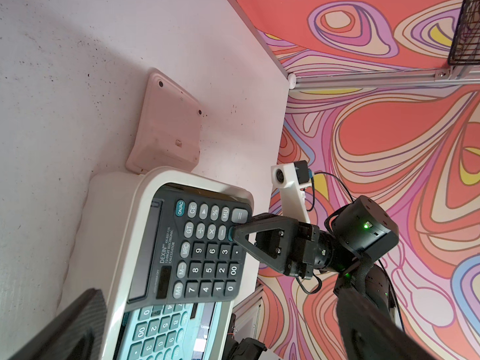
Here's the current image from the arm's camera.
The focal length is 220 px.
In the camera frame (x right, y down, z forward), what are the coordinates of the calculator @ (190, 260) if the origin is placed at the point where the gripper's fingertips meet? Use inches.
(-2.0, 1.6, 6.7)
